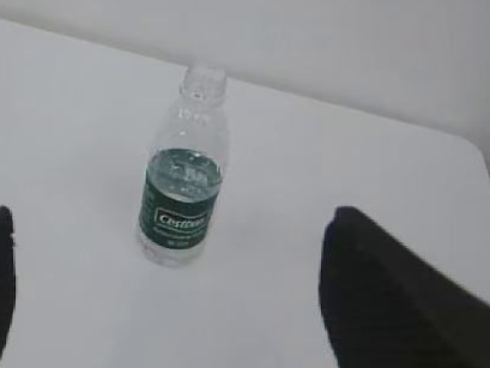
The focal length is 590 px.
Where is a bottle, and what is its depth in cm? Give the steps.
Position in the image: (183, 176)
Edges: (148, 157), (225, 175)
Size in pixels = sqrt((225 - 148)^2 + (175 - 157)^2) = 79 px
True size ≈ 5.9 cm
Distance = focal length * true size / size in pixels = 590 * 5.9 / 79 = 44.1 cm
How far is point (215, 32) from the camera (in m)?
0.708
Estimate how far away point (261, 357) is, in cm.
42.3
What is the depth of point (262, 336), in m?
0.437
